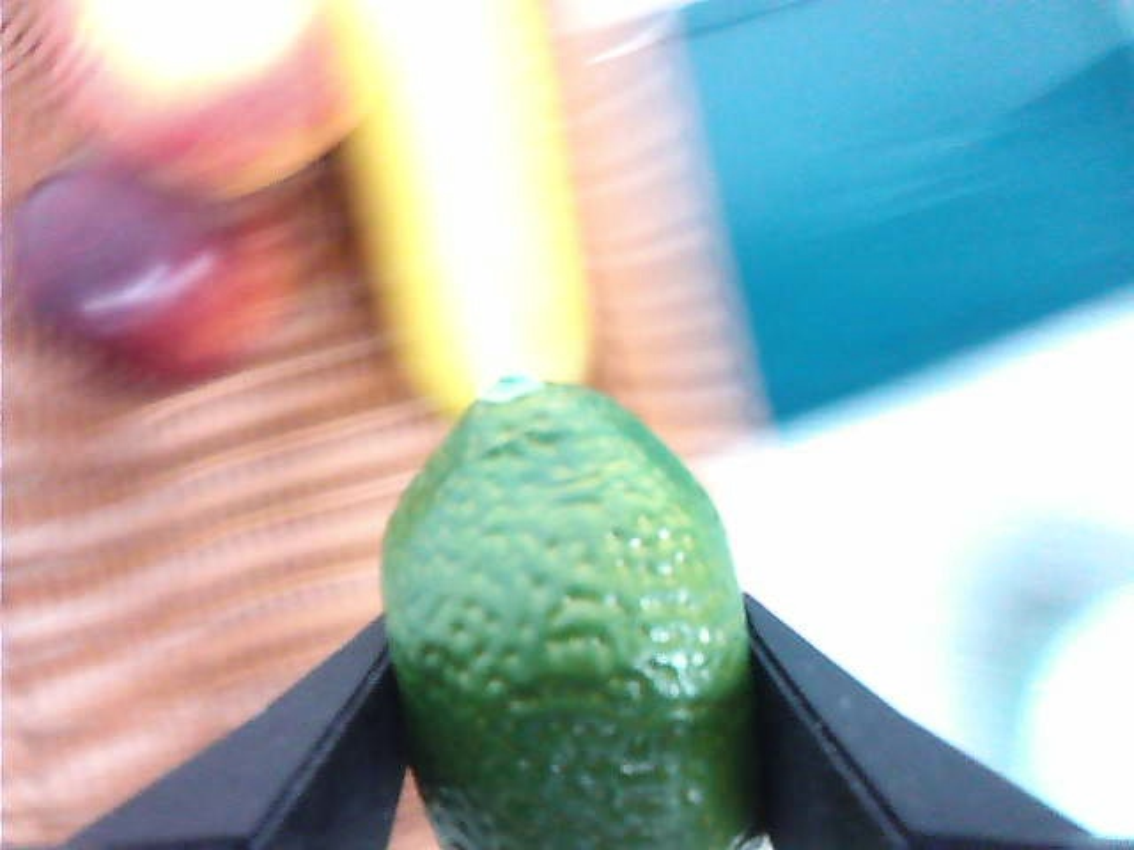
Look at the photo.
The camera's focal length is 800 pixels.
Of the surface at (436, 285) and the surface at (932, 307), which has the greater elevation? The surface at (436, 285)
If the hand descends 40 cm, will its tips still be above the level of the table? No
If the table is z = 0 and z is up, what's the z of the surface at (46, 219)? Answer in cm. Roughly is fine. 3 cm
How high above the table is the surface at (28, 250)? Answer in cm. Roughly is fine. 3 cm
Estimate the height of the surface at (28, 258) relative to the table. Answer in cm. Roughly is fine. 3 cm
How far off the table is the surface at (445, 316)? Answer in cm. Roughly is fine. 3 cm
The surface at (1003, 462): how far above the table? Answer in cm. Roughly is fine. 0 cm
